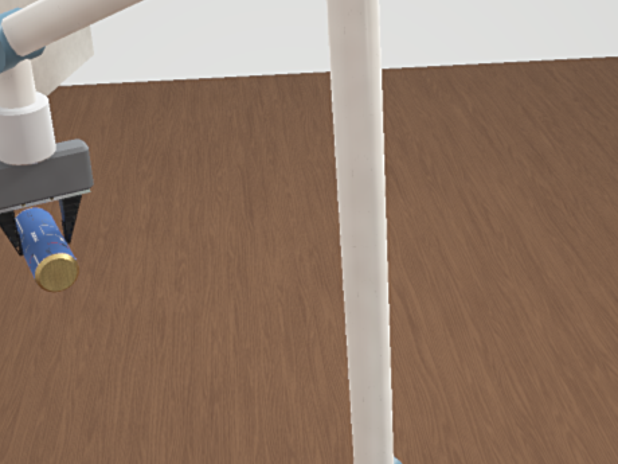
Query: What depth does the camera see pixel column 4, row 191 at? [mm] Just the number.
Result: 1017
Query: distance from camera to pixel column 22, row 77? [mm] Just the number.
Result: 961
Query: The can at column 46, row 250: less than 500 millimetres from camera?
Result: No.
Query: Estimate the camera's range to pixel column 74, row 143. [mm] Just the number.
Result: 1051
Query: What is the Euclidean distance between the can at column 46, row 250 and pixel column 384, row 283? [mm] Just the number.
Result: 427
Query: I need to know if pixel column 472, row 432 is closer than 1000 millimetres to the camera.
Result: No.
